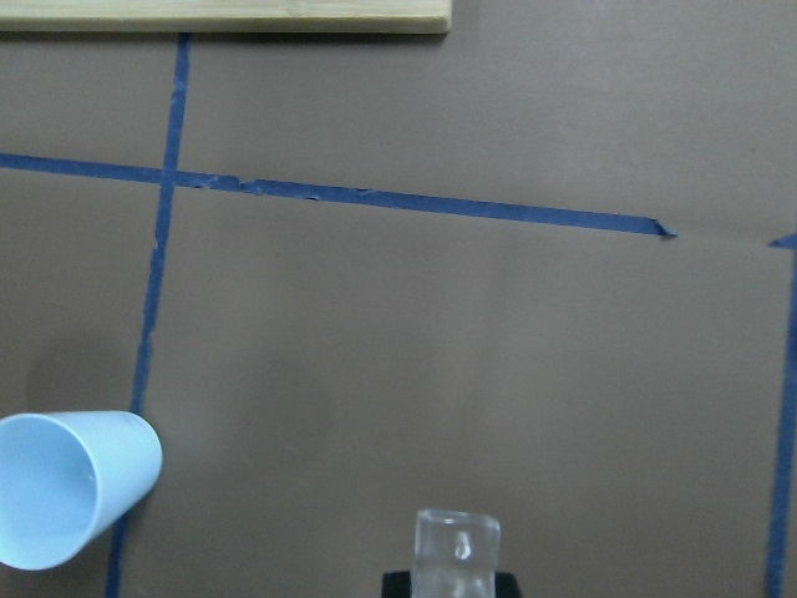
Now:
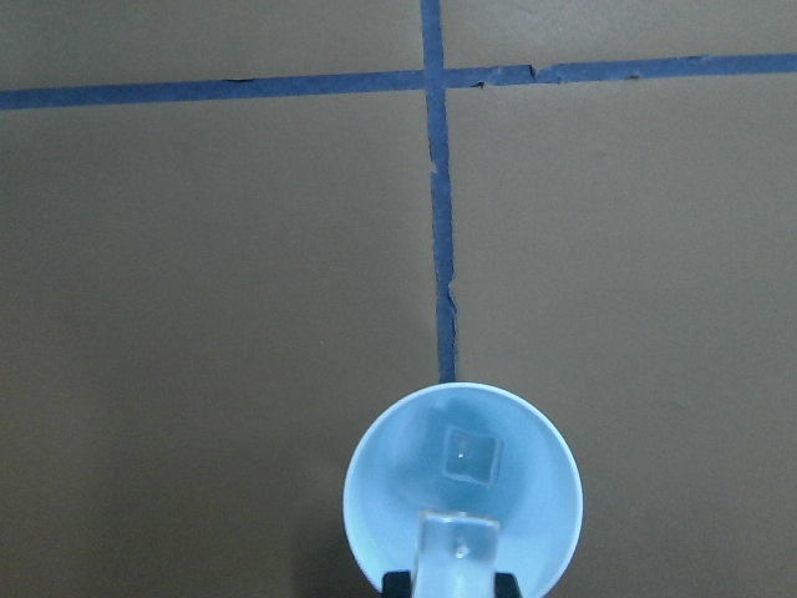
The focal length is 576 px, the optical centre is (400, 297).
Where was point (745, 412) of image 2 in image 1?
[342, 466]
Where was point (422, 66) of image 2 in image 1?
[161, 166]
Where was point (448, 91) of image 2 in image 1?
[177, 188]
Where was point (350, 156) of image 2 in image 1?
[99, 226]
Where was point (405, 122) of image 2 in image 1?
[141, 207]
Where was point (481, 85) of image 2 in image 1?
[200, 187]
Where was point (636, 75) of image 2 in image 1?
[315, 197]
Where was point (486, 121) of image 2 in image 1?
[198, 215]
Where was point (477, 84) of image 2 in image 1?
[198, 186]
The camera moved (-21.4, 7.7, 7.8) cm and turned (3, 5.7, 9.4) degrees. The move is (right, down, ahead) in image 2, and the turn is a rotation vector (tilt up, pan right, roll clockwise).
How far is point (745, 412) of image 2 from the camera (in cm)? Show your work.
In image 1: (342, 466)
Lens distortion: small
Corrected for the turn = (342, 466) rotated by (-3, -5.7, -9.4) degrees = (314, 514)
Shift in x = 314 - 745 = -431 px
Pixels from centre = 314 - 400 = -86 px
Depth = (focal length × move right - pixels from centre × move ahead) / shift = (576 × (-21.4) - (-86) × 7.8) / (-431) = (-12326.4 - (-670.8)) / (-431) = -11655.6 / (-431) = 27.0 cm
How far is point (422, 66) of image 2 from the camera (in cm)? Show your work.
In image 1: (161, 166)
Lens distortion: small
Corrected for the turn = (161, 166) rotated by (-3, -5.7, -9.4) degrees = (77, 239)
Shift in x = 77 - 422 = -345 px
Pixels from centre = 77 - 400 = -323 px
Depth = (focal length × move right - pixels from centre × move ahead) / shift = (576 × (-21.4) - (-323) × 7.8) / (-345) = (-12326.4 - (-2519.4)) / (-345) = -9807 / (-345) = 28.4 cm
